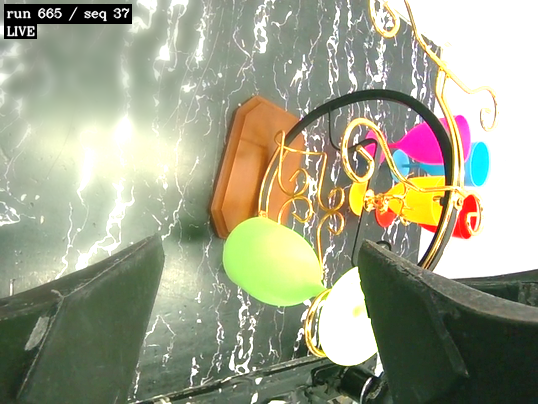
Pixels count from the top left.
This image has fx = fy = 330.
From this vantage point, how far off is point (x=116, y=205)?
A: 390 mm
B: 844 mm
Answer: A
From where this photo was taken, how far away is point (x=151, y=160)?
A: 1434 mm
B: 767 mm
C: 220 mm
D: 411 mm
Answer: D
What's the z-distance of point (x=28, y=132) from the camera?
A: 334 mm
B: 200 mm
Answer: A
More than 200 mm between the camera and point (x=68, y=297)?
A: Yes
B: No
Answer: B
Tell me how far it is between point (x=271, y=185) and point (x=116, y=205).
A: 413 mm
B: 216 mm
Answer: B
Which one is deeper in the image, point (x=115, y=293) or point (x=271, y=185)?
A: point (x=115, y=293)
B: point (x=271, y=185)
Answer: B
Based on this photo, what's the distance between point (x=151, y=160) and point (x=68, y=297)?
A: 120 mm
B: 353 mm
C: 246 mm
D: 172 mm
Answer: B
